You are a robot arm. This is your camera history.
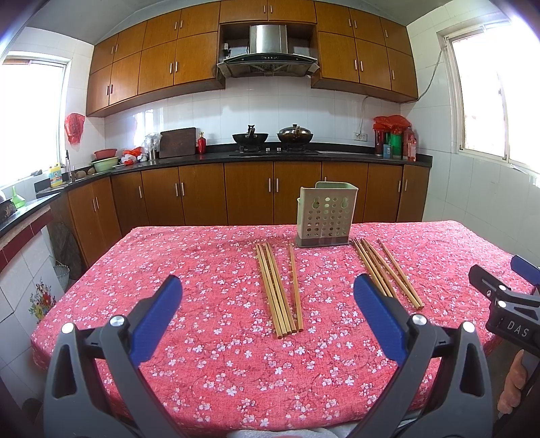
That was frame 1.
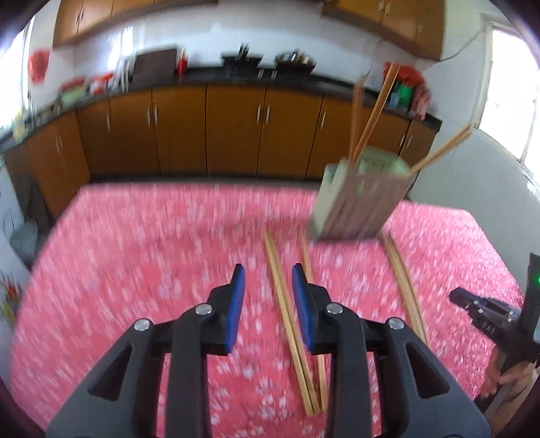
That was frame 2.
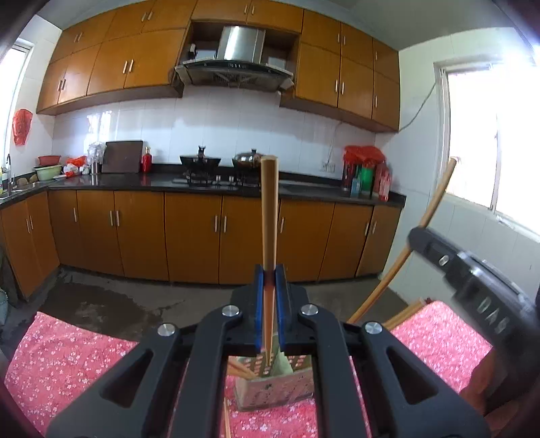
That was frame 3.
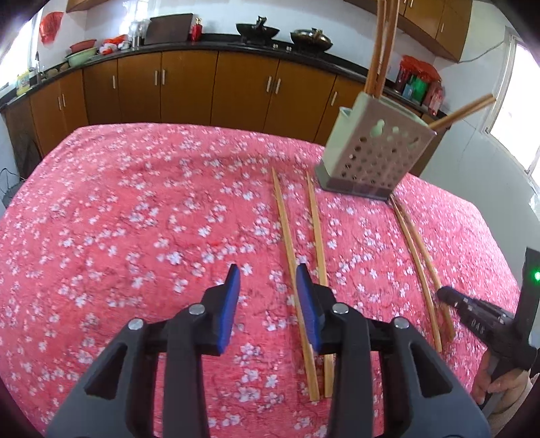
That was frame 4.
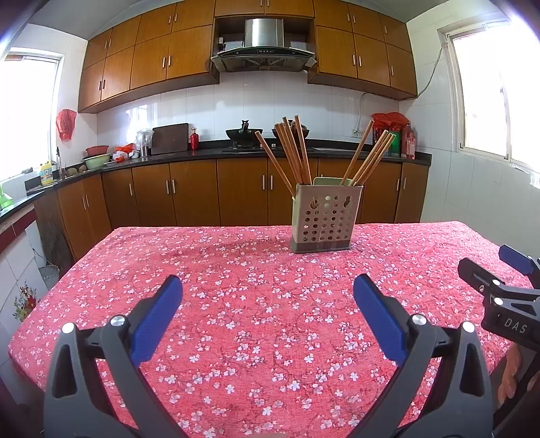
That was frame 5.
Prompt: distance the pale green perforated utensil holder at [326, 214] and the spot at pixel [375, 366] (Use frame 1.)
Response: Roughly 0.33 meters.

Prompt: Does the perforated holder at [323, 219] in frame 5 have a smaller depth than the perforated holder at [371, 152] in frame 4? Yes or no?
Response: No.

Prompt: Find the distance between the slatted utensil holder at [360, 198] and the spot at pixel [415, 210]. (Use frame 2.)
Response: Roughly 0.33 meters.

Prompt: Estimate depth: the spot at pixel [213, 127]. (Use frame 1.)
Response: Roughly 1.96 meters.

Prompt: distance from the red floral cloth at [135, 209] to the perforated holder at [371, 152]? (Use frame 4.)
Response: Roughly 0.28 meters.

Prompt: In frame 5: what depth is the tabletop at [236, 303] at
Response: Roughly 0.28 meters.

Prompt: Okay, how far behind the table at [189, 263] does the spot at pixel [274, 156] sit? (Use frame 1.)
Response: Roughly 1.11 meters.

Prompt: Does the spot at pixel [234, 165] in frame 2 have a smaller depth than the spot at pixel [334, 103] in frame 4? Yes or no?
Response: No.

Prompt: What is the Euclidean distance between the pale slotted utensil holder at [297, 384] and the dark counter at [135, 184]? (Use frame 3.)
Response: Roughly 1.40 meters.

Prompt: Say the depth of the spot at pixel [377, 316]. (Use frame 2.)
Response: Roughly 0.23 meters.

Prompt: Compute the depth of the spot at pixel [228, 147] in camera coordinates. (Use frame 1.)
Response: Roughly 2.01 meters.

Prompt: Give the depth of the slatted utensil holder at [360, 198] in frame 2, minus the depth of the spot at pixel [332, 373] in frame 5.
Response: 0.09 meters.

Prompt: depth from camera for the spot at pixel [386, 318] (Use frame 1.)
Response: Roughly 0.07 meters.

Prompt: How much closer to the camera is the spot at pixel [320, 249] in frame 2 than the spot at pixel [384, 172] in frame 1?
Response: 1.26 meters.

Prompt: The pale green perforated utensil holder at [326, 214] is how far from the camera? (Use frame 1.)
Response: Roughly 0.45 meters.

